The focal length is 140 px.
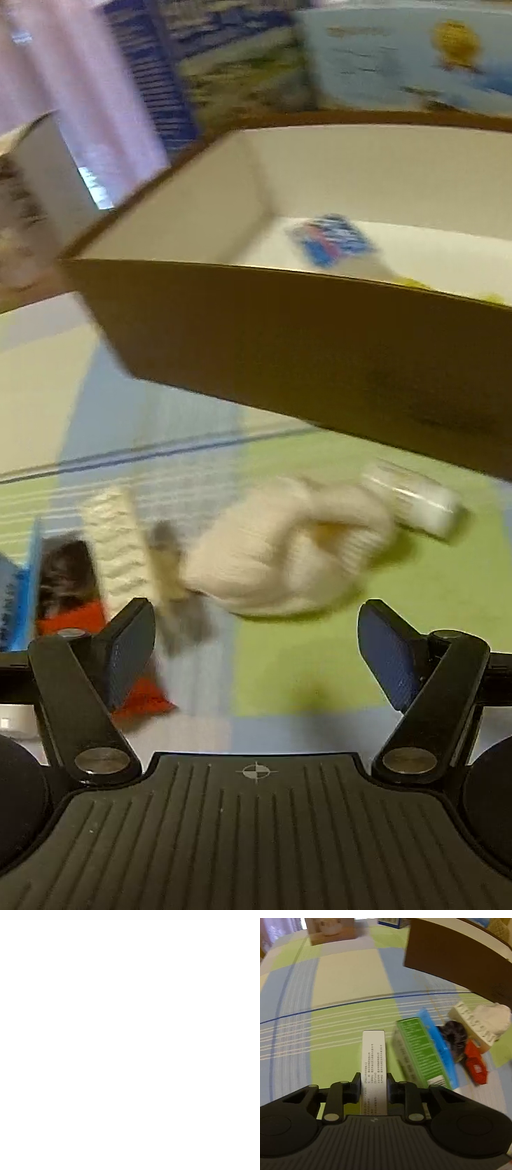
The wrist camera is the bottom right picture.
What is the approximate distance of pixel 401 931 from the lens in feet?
1.229

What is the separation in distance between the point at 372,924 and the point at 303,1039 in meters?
0.472

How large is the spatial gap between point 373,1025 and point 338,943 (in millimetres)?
289

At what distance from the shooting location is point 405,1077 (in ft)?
0.577

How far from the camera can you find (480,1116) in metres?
0.054

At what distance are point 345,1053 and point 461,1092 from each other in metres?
0.177

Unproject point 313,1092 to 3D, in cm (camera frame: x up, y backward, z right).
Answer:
(-3.2, -8.0, -4.5)

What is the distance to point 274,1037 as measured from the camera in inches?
7.50

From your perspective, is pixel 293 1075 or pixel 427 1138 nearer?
pixel 427 1138

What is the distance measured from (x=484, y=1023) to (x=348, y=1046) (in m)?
0.227

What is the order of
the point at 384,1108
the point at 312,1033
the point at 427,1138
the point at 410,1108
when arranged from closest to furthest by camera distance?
the point at 427,1138 < the point at 410,1108 < the point at 384,1108 < the point at 312,1033

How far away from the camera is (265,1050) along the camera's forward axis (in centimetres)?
17.8

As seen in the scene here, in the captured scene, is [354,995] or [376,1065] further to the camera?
[354,995]

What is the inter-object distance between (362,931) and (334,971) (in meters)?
0.233

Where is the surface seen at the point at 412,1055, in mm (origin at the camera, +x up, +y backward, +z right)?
(-11, -140, 26)

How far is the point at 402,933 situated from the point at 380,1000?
323 millimetres

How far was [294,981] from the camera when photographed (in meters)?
0.243

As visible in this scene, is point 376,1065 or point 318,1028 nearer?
point 376,1065

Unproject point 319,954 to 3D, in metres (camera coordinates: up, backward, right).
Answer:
(0.226, -0.286, -0.163)

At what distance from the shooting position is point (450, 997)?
26.1 cm

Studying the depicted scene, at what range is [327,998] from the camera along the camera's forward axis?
0.754 feet

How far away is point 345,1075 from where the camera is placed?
7.13 inches

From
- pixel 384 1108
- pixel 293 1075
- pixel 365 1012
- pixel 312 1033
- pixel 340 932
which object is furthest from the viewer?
pixel 340 932
